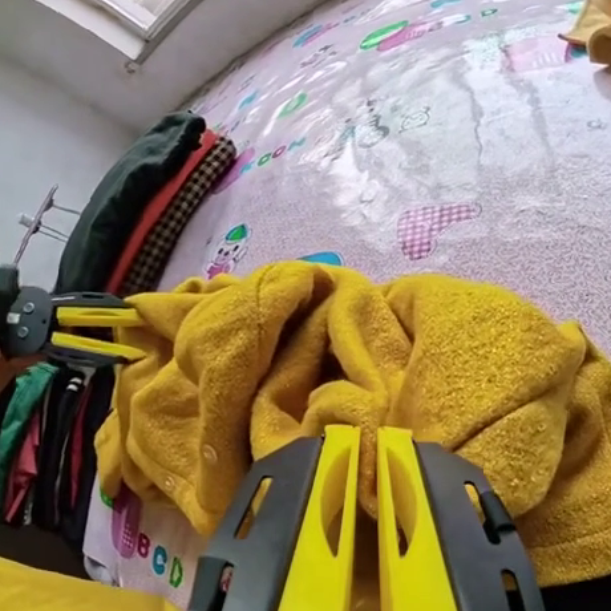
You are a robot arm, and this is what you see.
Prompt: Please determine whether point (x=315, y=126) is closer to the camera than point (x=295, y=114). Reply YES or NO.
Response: YES

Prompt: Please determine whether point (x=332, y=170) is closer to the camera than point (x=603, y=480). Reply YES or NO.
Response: NO

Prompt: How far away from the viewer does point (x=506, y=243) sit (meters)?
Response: Somewhere near 0.328 meters.

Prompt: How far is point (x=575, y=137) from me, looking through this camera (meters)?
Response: Estimated at 0.338 meters.

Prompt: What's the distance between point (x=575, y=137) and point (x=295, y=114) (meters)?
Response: Estimated: 0.642 meters.

